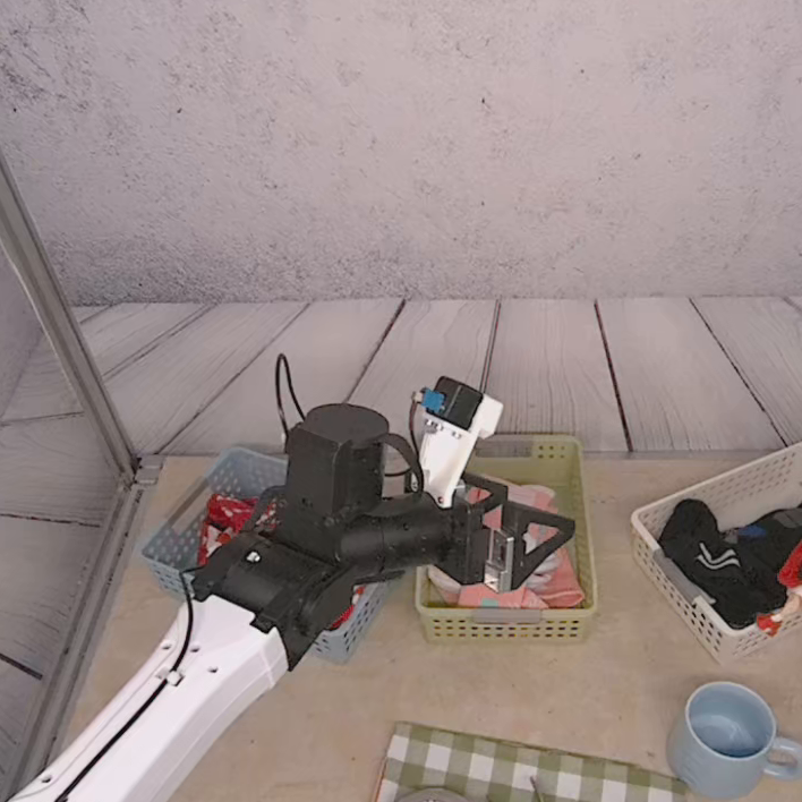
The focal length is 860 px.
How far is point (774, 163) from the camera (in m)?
0.950
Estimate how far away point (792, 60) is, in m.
0.870
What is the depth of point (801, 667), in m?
1.016
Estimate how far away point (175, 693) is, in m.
0.480
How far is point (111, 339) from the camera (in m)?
1.115
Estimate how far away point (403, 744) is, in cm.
92.8
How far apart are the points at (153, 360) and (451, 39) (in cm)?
56.9
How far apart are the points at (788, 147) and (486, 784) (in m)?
0.768
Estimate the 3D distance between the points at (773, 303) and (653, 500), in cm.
29.6
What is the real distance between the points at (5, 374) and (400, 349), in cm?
46.9
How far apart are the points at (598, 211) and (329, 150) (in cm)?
31.2
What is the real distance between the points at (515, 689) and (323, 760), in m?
0.231
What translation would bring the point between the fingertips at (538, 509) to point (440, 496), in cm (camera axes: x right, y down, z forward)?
-7.8, -0.8, -7.5
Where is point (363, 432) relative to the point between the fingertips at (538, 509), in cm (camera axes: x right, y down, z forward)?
-12.6, -4.9, -14.8
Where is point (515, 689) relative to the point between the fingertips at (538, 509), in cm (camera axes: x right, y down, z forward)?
-0.8, 20.6, 28.1
